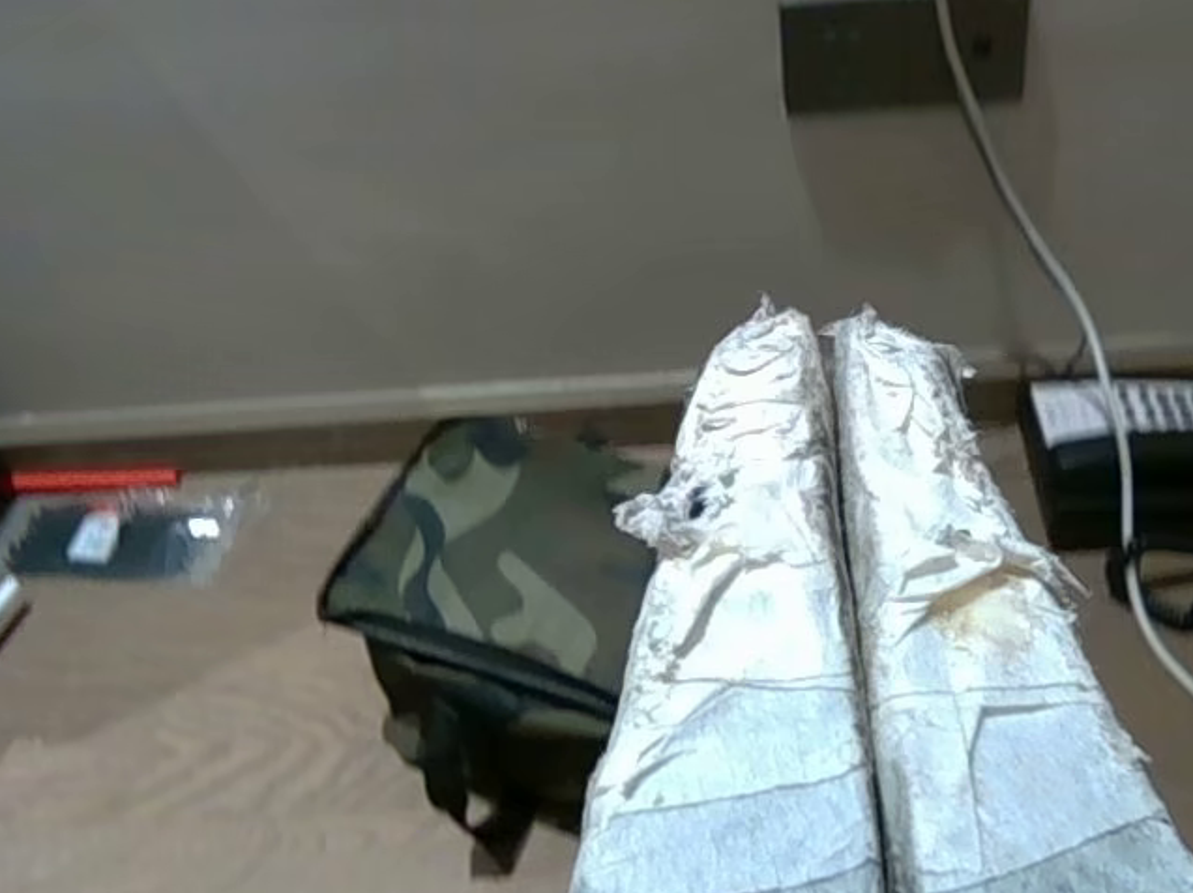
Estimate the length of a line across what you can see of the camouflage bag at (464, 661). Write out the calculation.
Physical size ≈ 26.1 cm
Opposite edges: (425, 793), (533, 435)
Apparent size = √((533 − 425)² + (793 − 435)²) = 374 px
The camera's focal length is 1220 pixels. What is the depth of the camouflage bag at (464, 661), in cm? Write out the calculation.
Distance from the camera = focal length × physical size ÷ apparent size = 1220 × 26.1 ÷ 374 = 85.1 cm
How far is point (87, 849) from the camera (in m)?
0.851
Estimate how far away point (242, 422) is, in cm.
109.8
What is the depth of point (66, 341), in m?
1.044
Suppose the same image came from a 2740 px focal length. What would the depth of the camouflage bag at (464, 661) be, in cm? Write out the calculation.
Distance from the camera = focal length × physical size ÷ apparent size = 2740 × 26.1 ÷ 374 = 191.2 cm
